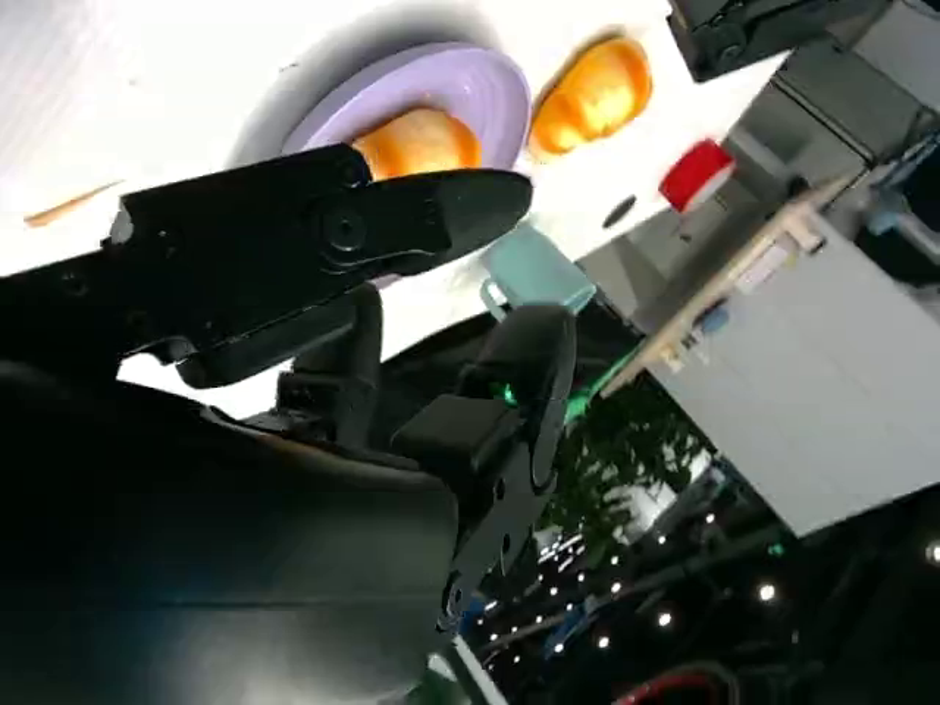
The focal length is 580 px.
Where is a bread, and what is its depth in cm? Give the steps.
Location: (605, 88)
Opposite edges: (566, 72), (613, 132)
Size in the image = √((613 − 566)² + (132 − 72)²) = 76 px
Physical size ≈ 5.6 cm
Distance = focal length × physical size / size in the image = 580 × 5.6 / 76 = 42.7 cm
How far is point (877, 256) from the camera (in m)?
2.069
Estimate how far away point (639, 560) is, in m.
5.158
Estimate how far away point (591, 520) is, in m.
4.596
